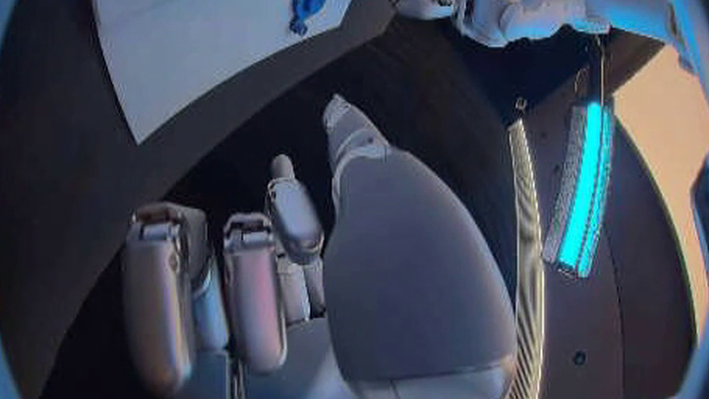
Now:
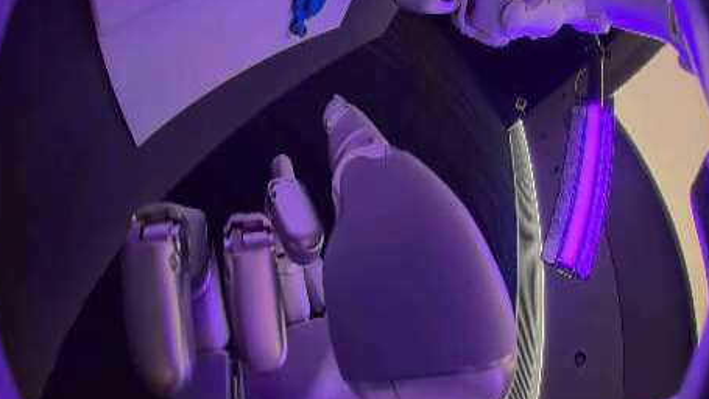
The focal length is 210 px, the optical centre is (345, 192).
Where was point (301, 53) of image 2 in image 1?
[301, 52]
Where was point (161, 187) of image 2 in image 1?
[161, 187]
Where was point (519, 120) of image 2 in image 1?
[519, 120]
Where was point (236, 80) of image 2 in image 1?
[236, 79]
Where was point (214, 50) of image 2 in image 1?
[214, 49]
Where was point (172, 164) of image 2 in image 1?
[171, 163]
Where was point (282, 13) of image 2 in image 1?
[283, 11]
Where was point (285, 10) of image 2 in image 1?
[286, 8]
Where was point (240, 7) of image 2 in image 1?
[241, 5]
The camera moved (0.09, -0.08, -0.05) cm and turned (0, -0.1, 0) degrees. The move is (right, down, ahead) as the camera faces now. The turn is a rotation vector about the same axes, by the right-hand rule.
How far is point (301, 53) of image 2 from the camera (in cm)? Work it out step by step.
Same point in image 1: (301, 52)
Lens distortion: too large to triangulate
Estimated depth ~ 35.8 cm
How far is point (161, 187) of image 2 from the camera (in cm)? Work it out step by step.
Same point in image 1: (161, 187)
Lens distortion: too large to triangulate
Estimated depth ~ 22.7 cm
